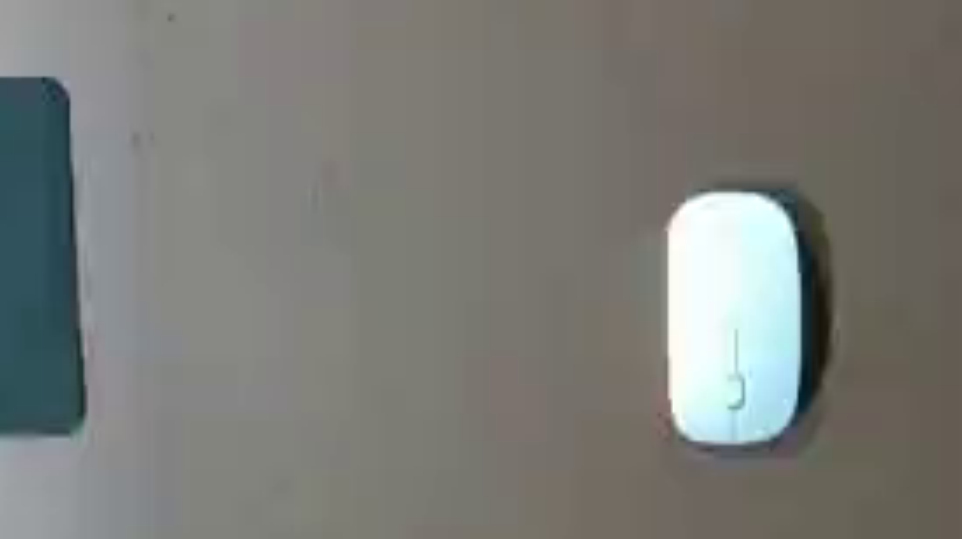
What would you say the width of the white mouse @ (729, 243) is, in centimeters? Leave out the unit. 5.8
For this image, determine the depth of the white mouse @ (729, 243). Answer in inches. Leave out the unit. 23.5
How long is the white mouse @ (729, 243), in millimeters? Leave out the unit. 113
